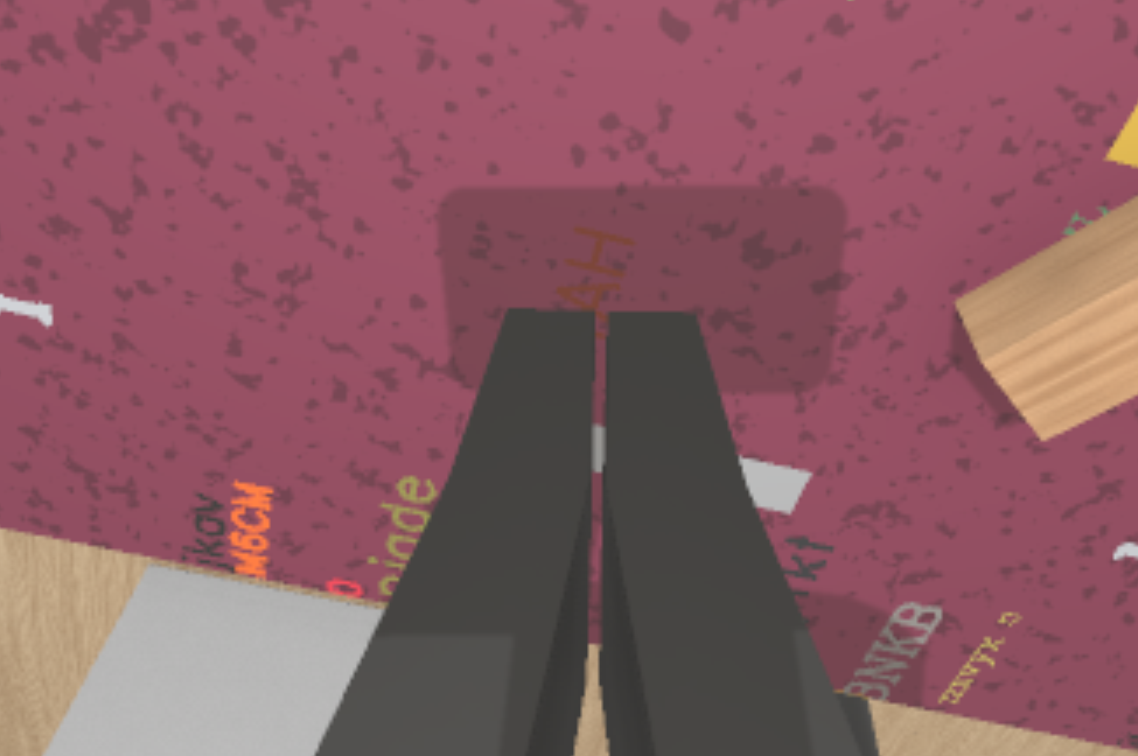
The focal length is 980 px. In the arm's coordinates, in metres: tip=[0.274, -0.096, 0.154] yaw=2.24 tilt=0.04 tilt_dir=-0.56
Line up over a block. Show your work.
Block: at (1125, 302)
Going straight down, the gripper lands at: (630, 4)
Gap right in the image ≈ 0.100 m
Gap up in the image ≈ -0.048 m
Image right, in the arm's axes = (cos(yaw), sin(yaw)) = (cos(2.24), sin(2.24)) = (-0.620, 0.784)
Image up, in the arm's axes = (-sin(yaw), cos(yaw)) = (-0.784, -0.620)
Move = gap right × image right + gap up × image up = 0.100 × (-0.620, 0.784) + (-0.048) × (-0.784, -0.620) = (-0.024, 0.108) m
Goal = tip + move = (0.274, -0.096) + (-0.024, 0.108) = (0.250, 0.012) m
Distance to move = √((-0.024)² + 0.108²) = 0.111 m
Lined up before moving (within 0.02 m)? 0.111 ≥ 0.02, so no
